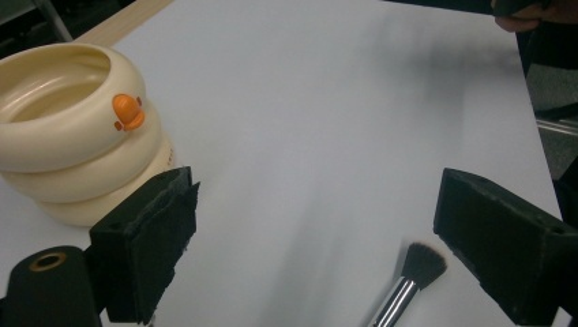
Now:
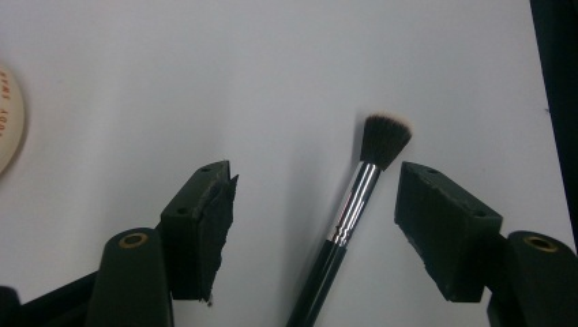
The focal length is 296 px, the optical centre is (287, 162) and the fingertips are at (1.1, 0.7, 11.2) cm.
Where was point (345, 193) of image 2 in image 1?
[384, 299]
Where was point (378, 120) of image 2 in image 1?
[419, 247]
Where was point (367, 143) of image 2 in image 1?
[408, 263]
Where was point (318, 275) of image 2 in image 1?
out of view
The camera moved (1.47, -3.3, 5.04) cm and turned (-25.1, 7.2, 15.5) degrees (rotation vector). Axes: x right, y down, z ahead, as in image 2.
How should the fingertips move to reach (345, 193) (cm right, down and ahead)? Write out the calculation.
Match in image 1: (384, 299)
Lens distortion: small
Without the rotation = (384, 299) rotated by (25.1, -7.2, -15.5) degrees = (351, 138)
Parallax in y = 138 - 193 = -55 px
Pixels from centre = 138 - 162 = -24 px
Depth = (focal length * move down - pixels from centre * move ahead) / parallax = (296 * (-3.3) - (-24) * 5.04) / (-55) = (-976.8 - (-120.96)) / (-55) = -855.84 / (-55) = 15.6 cm
Right of the camera = (x - centre x) * depth / focal length = (345 - 287) * 15.6 / 296 = 3.1 cm
Down from the camera = (y - centre y) * depth / focal length = (193 - 162) * 15.6 / 296 = 1.6 cm
From the fingertips = (right, down, depth) - fingertips = (3.1, 1.6, 15.6) - (1.1, 0.7, 11.2) = (2.0, 0.9, 4.4) cm
Would the fingertips close on that exact spot? no
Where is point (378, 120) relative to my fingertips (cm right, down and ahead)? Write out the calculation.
Match in image 1: (419, 247)
Lens distortion: small
Without the rotation = (419, 247) rotated by (25.1, -7.2, -15.5) degrees = (376, 84)
Parallax in y = 84 - 120 = -36 px
Pixels from centre = 84 - 162 = -78 px
Depth = (focal length * move down - pixels from centre * move ahead) / parallax = (296 * (-3.3) - (-78) * 5.04) / (-36) = (-976.8 - (-393.12)) / (-36) = -583.68 / (-36) = 16.2 cm
Right of the camera = (x - centre x) * depth / focal length = (378 - 287) * 16.2 / 296 = 5.0 cm
Down from the camera = (y - centre y) * depth / focal length = (120 - 162) * 16.2 / 296 = -2.3 cm
From the fingertips = (right, down, depth) - fingertips = (5.0, -2.3, 16.2) - (1.1, 0.7, 11.2) = (3.9, -3.0, 5.0) cm
Would the fingertips close on that exact spot? no
